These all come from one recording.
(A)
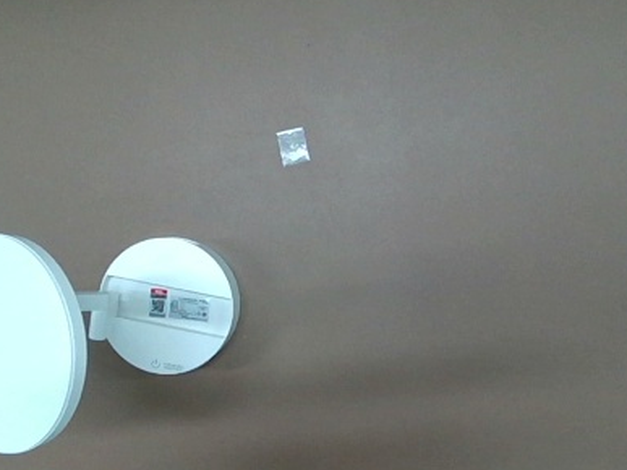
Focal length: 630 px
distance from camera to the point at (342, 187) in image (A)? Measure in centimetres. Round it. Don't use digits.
Fifty-six centimetres

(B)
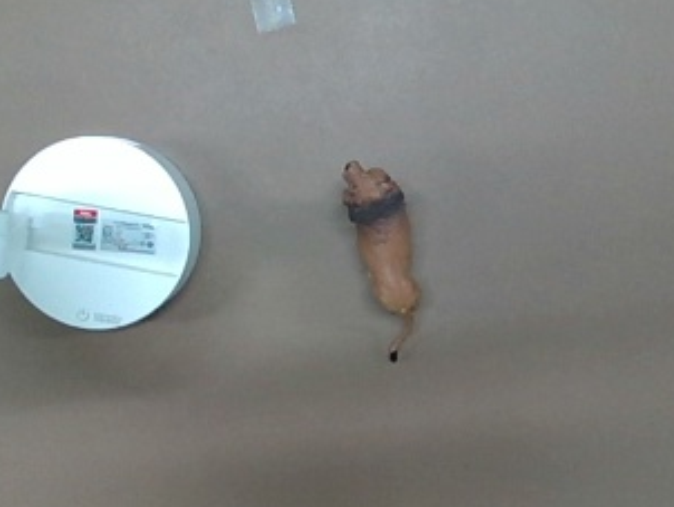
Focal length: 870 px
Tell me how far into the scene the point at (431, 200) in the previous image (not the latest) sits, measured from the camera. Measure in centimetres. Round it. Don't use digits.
Fifty-five centimetres

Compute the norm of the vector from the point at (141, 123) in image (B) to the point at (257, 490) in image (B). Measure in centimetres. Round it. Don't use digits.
Twenty-five centimetres

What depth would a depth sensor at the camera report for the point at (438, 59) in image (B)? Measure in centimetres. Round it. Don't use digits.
Fifty-three centimetres

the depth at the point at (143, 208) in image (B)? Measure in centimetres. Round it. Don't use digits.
Fifty-two centimetres

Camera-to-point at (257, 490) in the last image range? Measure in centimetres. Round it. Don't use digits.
Fifty-seven centimetres

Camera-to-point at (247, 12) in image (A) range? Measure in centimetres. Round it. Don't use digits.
Fifty-six centimetres

